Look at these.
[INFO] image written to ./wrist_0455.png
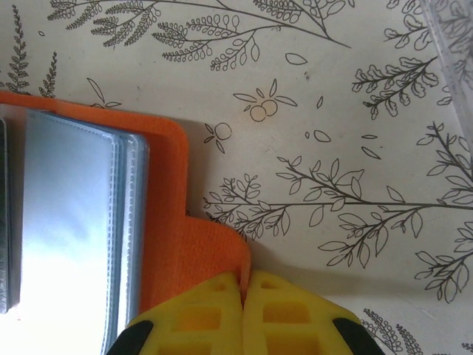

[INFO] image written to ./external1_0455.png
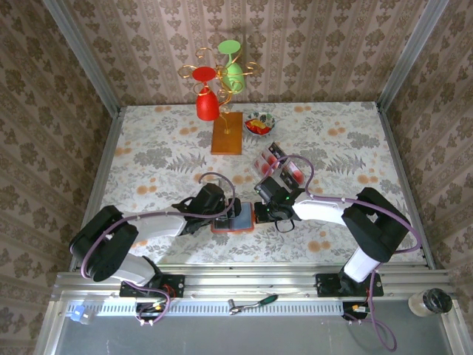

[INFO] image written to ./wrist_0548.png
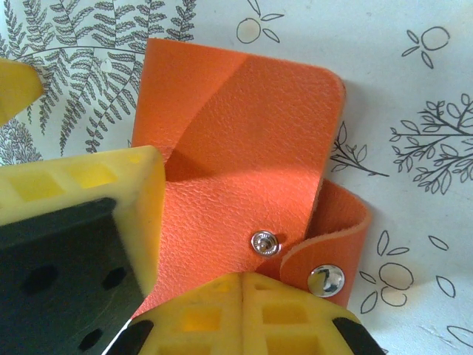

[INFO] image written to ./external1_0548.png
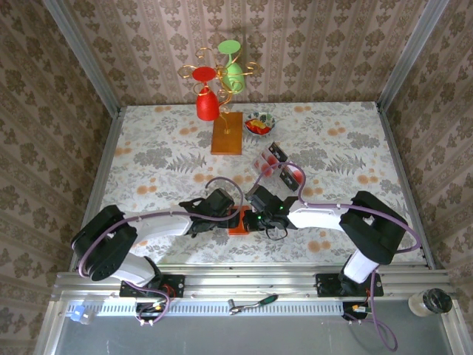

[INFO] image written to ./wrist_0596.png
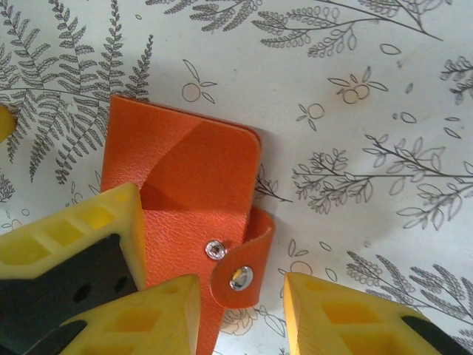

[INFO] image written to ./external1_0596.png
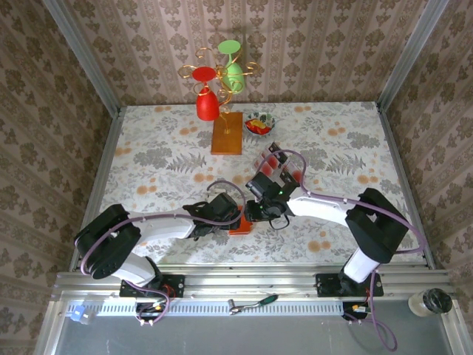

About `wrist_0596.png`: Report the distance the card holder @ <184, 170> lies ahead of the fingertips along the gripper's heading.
Around 0.04 m forward.

